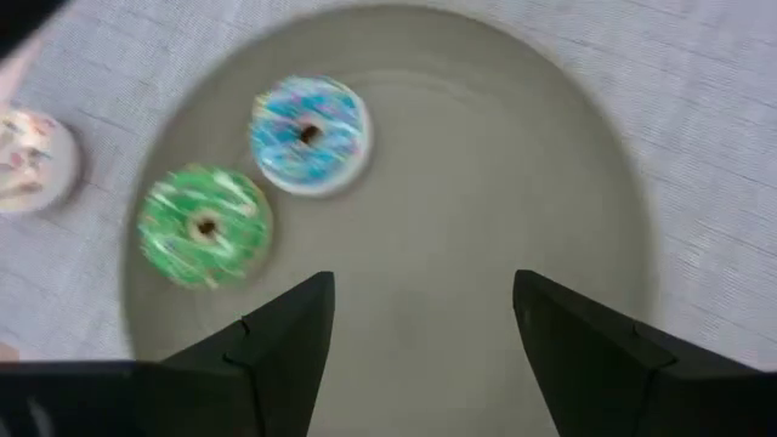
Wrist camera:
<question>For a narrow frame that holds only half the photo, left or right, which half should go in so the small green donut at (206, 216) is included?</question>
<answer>left</answer>
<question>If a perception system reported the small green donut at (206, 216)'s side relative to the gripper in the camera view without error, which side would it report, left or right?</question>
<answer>left</answer>
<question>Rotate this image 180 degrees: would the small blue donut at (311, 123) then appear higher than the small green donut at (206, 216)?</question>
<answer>no</answer>
